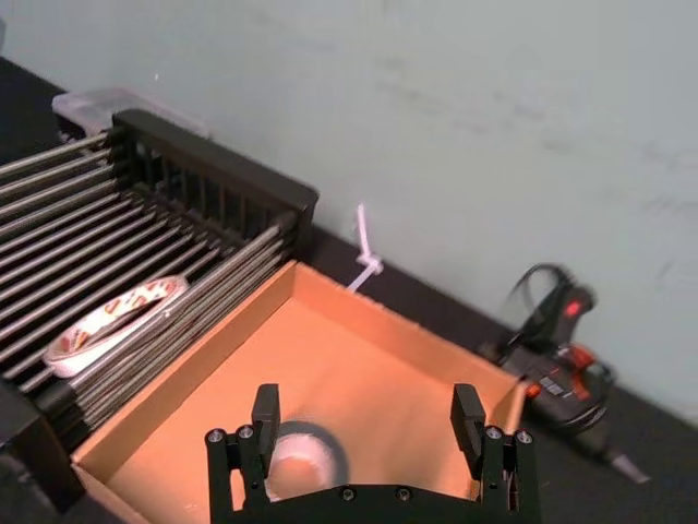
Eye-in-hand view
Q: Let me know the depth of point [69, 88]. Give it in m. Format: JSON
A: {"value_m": 0.614}
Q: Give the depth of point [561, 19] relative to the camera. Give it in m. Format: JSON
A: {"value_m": 0.274}
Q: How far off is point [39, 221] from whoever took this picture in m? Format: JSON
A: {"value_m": 0.366}
